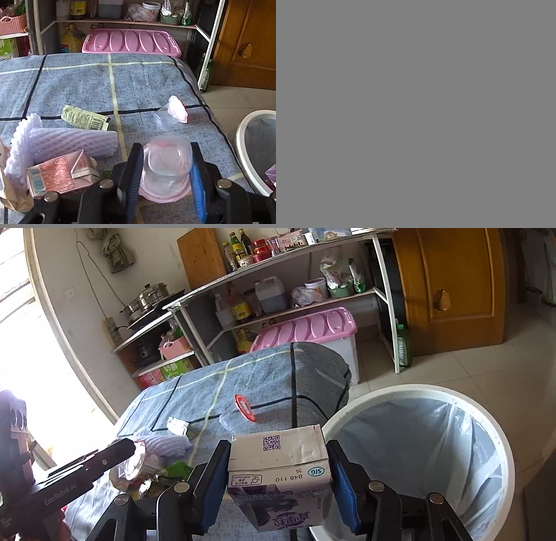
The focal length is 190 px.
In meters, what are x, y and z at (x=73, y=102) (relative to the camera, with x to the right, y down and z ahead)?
(-0.115, -0.015, 0.316)

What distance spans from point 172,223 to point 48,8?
1210 millimetres

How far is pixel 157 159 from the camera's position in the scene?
0.12 m

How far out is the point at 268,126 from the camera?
0.34m

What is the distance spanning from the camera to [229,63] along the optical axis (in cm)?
118.4

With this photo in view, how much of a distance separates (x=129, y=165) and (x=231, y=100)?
4.228ft

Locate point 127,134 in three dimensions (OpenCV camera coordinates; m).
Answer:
(-0.016, 0.033, 0.272)

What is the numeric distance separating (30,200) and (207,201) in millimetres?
189

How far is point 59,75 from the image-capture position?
370mm

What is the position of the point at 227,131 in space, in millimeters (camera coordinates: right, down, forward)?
(511, 117, 987)

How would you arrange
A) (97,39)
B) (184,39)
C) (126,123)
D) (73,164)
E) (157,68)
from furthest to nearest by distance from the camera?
(184,39) > (97,39) > (157,68) > (126,123) > (73,164)

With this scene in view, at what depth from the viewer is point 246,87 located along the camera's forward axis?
1.32 metres

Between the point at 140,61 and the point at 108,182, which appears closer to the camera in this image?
the point at 108,182

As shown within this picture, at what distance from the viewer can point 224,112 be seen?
1.10 meters

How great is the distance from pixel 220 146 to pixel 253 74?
1303 mm

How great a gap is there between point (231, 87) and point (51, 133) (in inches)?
55.07

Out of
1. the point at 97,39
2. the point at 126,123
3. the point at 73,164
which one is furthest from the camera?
the point at 97,39

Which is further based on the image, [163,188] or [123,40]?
[123,40]

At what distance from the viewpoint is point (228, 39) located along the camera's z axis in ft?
3.49

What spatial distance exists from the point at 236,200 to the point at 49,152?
0.20m

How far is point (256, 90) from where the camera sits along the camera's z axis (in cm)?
132.5

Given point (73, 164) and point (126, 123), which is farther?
point (126, 123)

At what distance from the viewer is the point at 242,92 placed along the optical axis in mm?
1276
